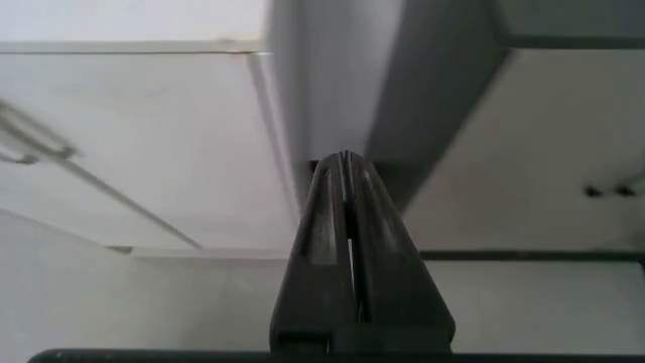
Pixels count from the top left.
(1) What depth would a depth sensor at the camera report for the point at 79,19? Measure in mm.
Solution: Looks like 326 millimeters.
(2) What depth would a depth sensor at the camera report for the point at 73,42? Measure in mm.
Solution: Looks like 313 millimeters.
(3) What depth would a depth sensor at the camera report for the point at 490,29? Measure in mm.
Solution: Looks like 295 millimeters.
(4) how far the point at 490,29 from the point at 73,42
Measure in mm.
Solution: Close to 389 millimeters.
